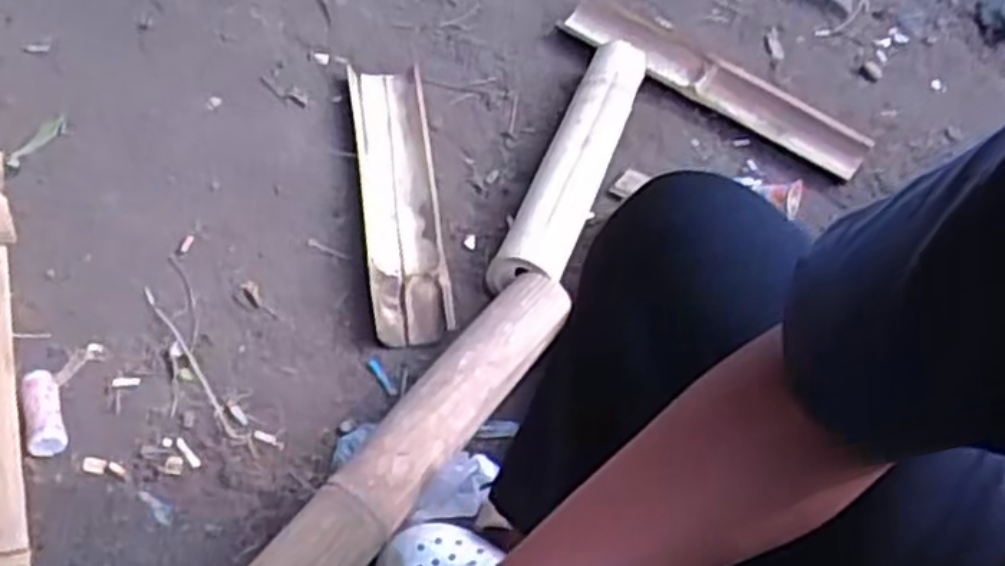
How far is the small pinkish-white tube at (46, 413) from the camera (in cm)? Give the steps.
Opposite edges: (38, 369), (48, 457)
Physical size ≈ 9.2 cm
Size in the image = √((48 − 38)² + (457 − 369)²) = 89 px
Focal length ≈ 950 px
Distance from the camera = focal length × physical size / size in the image = 950 × 9.2 / 89 = 98.2 cm
